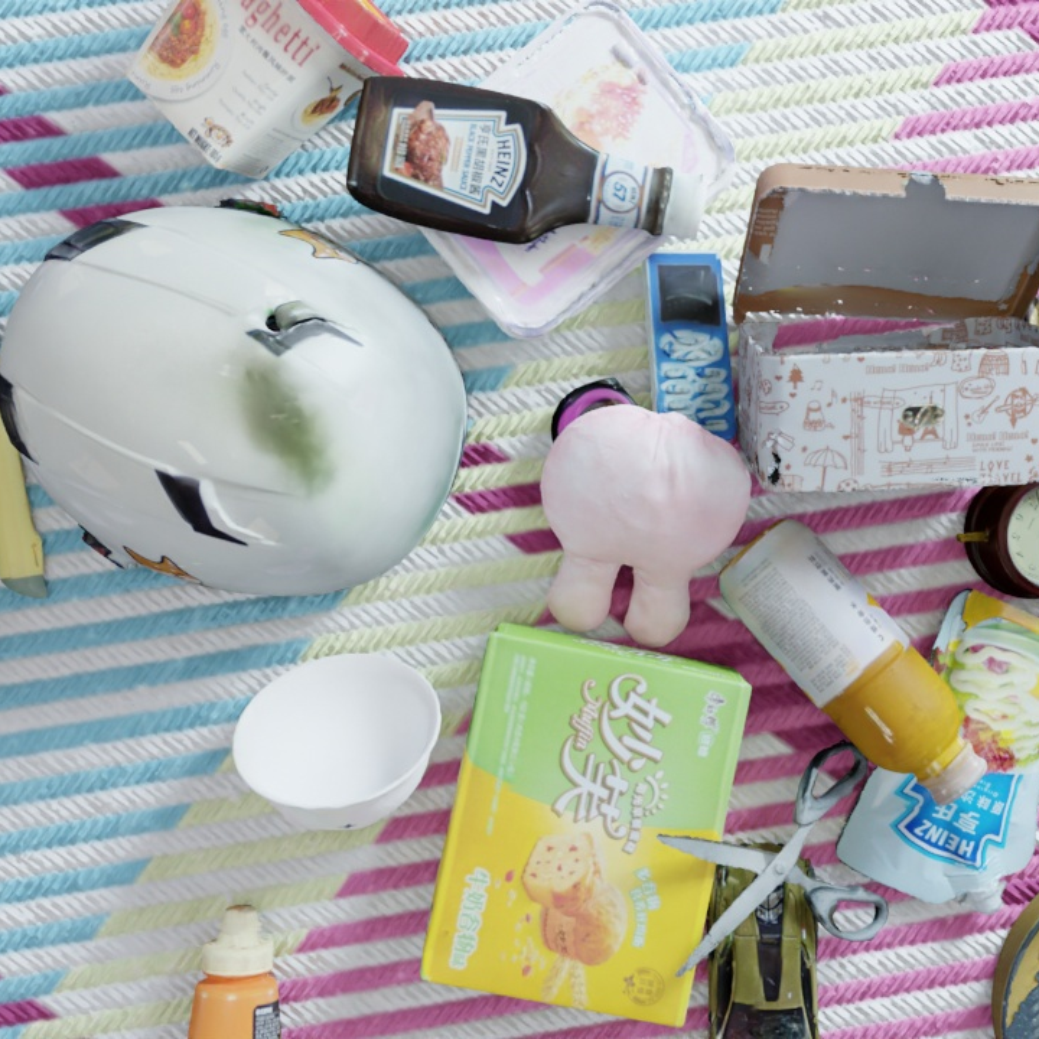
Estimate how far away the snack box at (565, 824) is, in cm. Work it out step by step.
Opposite edges: (621, 645), (550, 1004)
Physical size ≈ 21.7 cm
Size in pixels = √((621 − 550)² + (1004 − 645)²) = 366 px
Focal length ≈ 1320 px
Depth = focal length × physical size / size in pixels = 1320 × 21.7 / 366 = 78.3 cm
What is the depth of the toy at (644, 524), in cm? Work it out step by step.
Opposite edges: (647, 409), (647, 647)
Physical size ≈ 13.9 cm
Size in pixels = 647 − 409 = 238 px
Depth = focal length × physical size / size in pixels = 1320 × 13.9 / 238 = 77.1 cm
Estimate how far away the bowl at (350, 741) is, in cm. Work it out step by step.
Opposite edges: (231, 738), (438, 738)
Physical size ≈ 12.1 cm
Size in pixels = 438 − 231 = 207 px
Depth = focal length × physical size / size in pixels = 1320 × 12.1 / 207 = 77.2 cm
